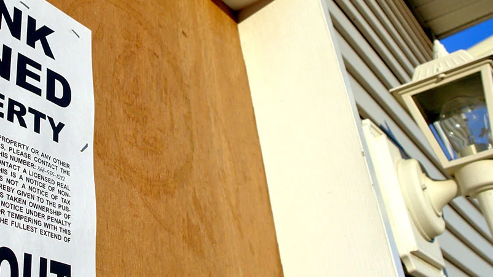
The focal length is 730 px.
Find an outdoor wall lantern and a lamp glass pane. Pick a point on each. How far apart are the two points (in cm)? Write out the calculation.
Outdoor wall lantern: at (463, 147), depth ≈ 100.8 cm
Lamp glass pane: at (458, 115), depth ≈ 101.9 cm
Gap in the image plane ≈ 4.3 cm
Depth gap = 101.9 - 100.8 = 1.1 cm
Total distance = √(gap in the image plane² + depth gap²) = √(4.3² + 1.1²) = 4.4 cm
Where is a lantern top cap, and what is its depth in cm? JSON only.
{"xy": [452, 69], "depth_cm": 100.2}
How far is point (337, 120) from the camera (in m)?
0.93
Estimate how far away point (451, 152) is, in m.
1.02
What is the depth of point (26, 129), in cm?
63.1
